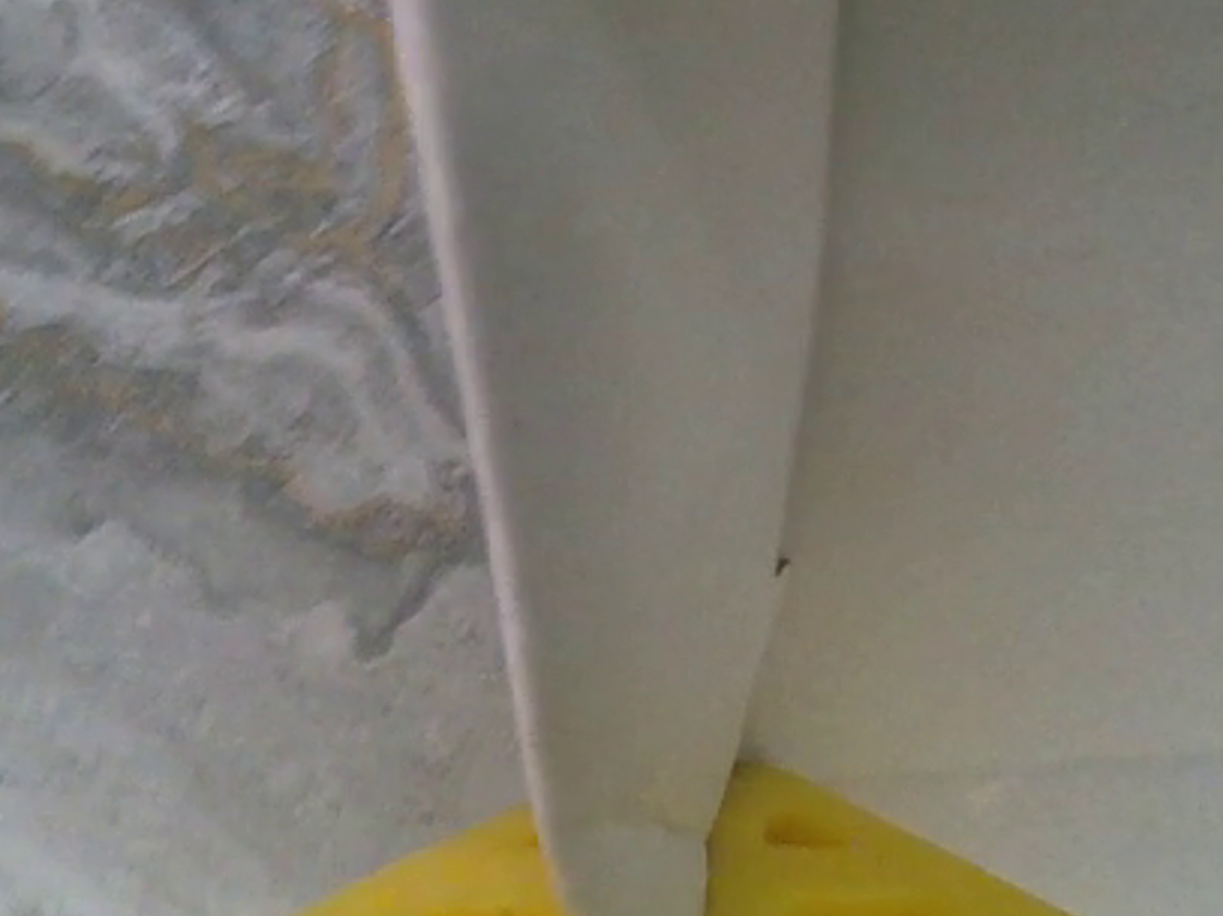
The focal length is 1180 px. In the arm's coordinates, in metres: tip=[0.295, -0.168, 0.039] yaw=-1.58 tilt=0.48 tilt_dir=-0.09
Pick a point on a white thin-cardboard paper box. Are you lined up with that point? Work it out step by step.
White thin-cardboard paper box: at (1032, 214)
Spot straight below the gripper: (656, 767)
Offset right in the image ≈ 0.036 m
Offset up in the image ≈ 0.054 m
Image right, in the arm's axes = (cos(yaw), sin(yaw)) = (cos(-1.58), sin(-1.58)) = (-0.009, -1.000)
Image up, in the arm's axes = (-sin(yaw), cos(yaw)) = (1.000, -0.009)
Move = offset right * image right + offset up * image up = 0.036 * (-0.009, -1.000) + 0.054 * (1.000, -0.009) = (0.054, -0.036) m
New position = tip + move = (0.295, -0.168) + (0.054, -0.036) = (0.349, -0.204) m
Distance to move = sqrt(0.054^2 + (-0.036)^2) = 0.065 m
Lined up (within 0.02 m)? 0.065 >= 0.02, so no
